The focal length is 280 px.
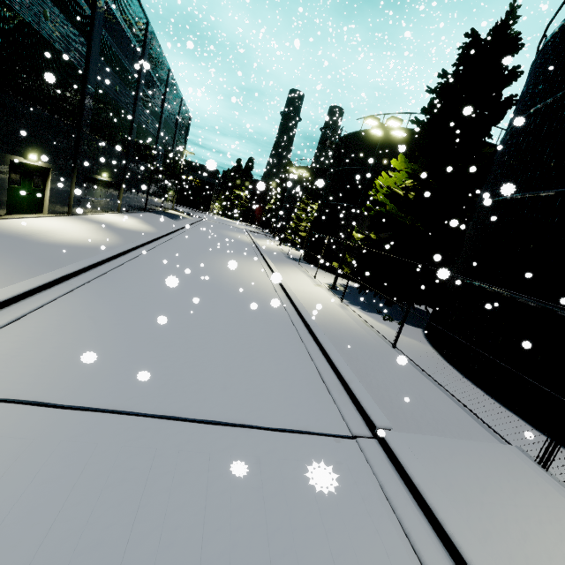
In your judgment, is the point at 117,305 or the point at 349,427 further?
the point at 117,305

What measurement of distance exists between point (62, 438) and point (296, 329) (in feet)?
22.1

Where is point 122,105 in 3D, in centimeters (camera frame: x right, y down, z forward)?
(-1207, -1333, 2128)

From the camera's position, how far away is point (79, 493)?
2.98 m

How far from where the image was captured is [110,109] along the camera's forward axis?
19.7 meters

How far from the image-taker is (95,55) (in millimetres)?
16156

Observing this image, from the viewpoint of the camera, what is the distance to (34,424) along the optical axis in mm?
3592

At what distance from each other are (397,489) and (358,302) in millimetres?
12605

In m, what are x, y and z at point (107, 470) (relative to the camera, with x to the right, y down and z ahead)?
(-2.04, 2.19, 3.29)

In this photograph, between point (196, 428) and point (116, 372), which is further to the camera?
point (116, 372)

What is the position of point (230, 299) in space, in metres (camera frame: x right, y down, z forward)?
(-1.95, 0.65, 10.64)

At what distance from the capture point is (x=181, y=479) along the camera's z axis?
341 cm

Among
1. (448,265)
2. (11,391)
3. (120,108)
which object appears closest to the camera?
(11,391)

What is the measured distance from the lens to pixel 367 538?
11.0 feet

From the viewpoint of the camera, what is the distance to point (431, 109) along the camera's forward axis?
15.3 meters

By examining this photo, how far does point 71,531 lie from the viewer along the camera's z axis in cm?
265

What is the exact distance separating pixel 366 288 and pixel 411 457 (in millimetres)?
13997

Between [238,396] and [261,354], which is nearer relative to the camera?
[238,396]

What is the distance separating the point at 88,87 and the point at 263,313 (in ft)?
56.6

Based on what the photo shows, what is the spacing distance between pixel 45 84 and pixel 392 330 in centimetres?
1951

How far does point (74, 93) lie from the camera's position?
50.6ft

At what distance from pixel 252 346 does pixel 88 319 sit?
3.86 m

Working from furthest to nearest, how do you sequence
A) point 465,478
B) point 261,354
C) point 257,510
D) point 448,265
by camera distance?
1. point 448,265
2. point 261,354
3. point 465,478
4. point 257,510
